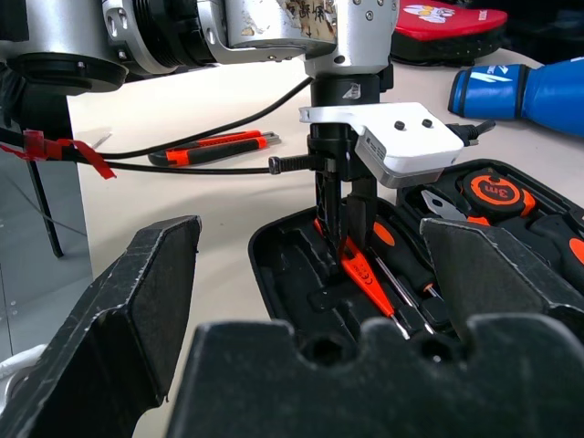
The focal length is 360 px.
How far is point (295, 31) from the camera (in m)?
0.181
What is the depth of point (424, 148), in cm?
18.0
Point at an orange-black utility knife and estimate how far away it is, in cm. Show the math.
Pixel: (213, 145)
Edge pixels: (152, 164), (273, 133)
Size in the image = √((273 − 152)² + (164 − 133)²) = 125 px
Real size ≈ 14.7 cm
Depth = focal length × real size ÷ size in the image = 360 × 14.7 ÷ 125 = 42.3 cm
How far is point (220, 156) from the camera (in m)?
0.418
